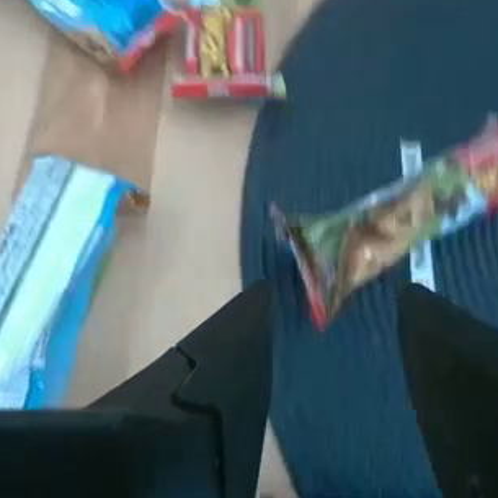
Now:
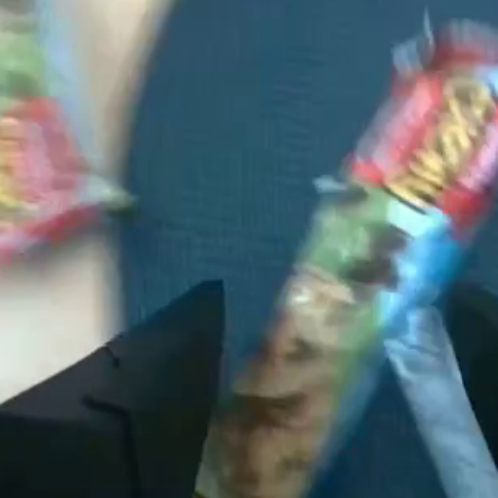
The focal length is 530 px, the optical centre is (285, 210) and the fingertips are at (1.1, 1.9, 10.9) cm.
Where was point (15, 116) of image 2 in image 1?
[236, 16]
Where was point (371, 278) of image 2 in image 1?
[444, 207]
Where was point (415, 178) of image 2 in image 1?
[482, 179]
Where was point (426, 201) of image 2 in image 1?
[482, 191]
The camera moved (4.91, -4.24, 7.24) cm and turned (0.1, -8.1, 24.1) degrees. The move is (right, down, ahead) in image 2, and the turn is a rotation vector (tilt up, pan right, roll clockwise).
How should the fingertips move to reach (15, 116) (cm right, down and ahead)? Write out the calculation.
Match in image 1: (236, 16)
Lens distortion: small
Corrected for the turn = (236, 16) rotated by (-0.1, 8.1, -24.1) degrees = (235, 41)
Disparity in x = 235 - 15 = 220 px
Pixels from centre = 235 - 285 = -50 px
Depth = (focal length * move right - pixels from centre * move ahead) / disparity = (530 * 4.91 - (-50) * 7.24) / 220 = (2602.3 - (-362)) / 220 = 2964.3 / 220 = 13.5 cm
Right of the camera = (x - centre x) * depth / focal length = (15 - 285) * 13.5 / 530 = -6.9 cm
Down from the camera = (y - centre y) * depth / focal length = (116 - 210) * 13.5 / 530 = -2.4 cm
Offset = (right, down, depth) - fingertips = (-6.9, -2.4, 13.5) - (1.1, 1.9, 10.9) = (-8.0, -4.3, 2.6) cm
Between the fingers? no
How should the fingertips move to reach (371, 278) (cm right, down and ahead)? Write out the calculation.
Match in image 1: (444, 207)
Lens distortion: small
Corrected for the turn = (444, 207) rotated by (-0.1, 8.1, -24.1) degrees = (512, 124)
Disparity in y = 124 - 278 = -154 px
Pixels from centre = 124 - 210 = -86 px
Depth = (focal length * move down - pixels from centre * move ahead) / disparity = (530 * (-4.24) - (-86) * 7.24) / (-154) = (-2247.2 - (-622.64)) / (-154) = -1624.56 / (-154) = 10.5 cm
Right of the camera = (x - centre x) * depth / focal length = (371 - 285) * 10.5 / 530 = 1.7 cm
Down from the camera = (y - centre y) * depth / focal length = (278 - 210) * 10.5 / 530 = 1.3 cm
Offset = (right, down, depth) - fingertips = (1.7, 1.3, 10.5) - (1.1, 1.9, 10.9) = (0.6, -0.6, -0.4) cm
Between the fingers? yes
